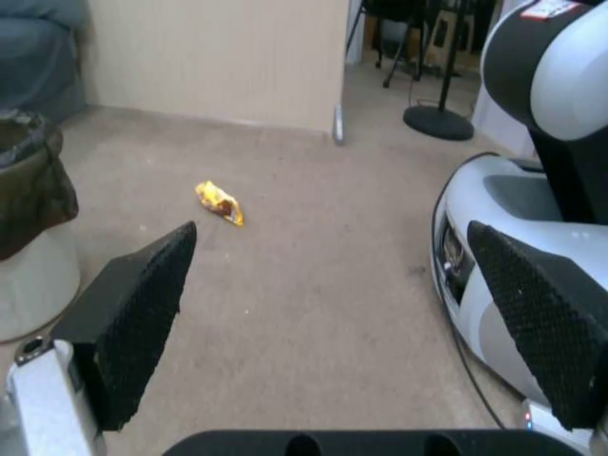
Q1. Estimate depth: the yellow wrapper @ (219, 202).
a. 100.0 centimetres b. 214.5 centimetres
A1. a.

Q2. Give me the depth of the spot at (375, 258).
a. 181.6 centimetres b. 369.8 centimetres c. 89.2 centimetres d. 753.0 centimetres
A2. c.

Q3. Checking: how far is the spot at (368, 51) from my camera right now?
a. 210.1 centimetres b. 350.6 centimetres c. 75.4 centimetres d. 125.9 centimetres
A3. b.

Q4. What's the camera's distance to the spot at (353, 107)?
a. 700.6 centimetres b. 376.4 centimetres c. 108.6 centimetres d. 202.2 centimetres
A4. d.

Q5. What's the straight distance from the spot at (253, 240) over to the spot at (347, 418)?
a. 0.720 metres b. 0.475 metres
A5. b.

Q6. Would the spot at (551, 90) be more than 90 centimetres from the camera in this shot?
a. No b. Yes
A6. a.

